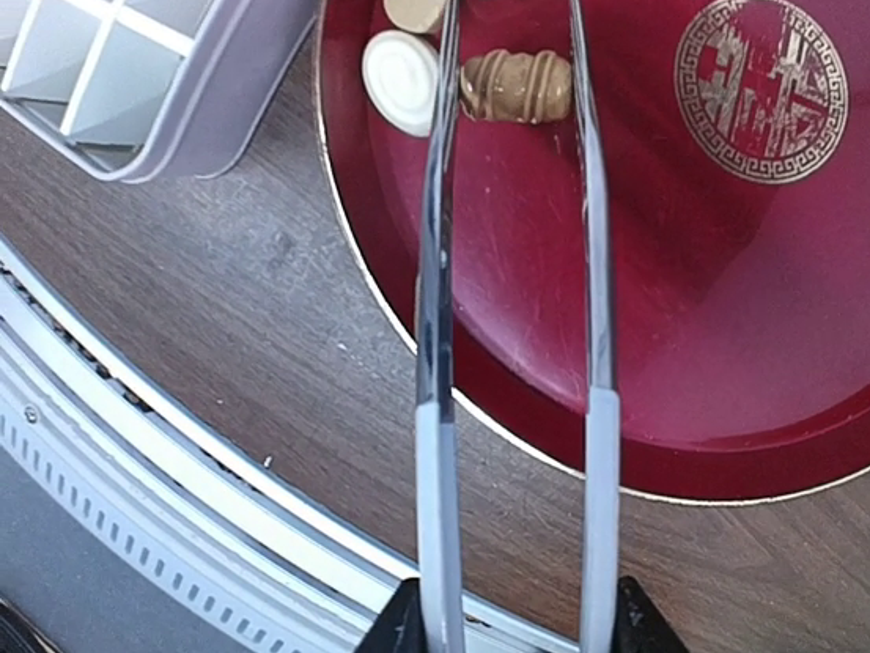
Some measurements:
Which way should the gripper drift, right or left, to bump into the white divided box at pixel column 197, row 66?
left

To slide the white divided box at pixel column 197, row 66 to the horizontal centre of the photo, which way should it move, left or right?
right

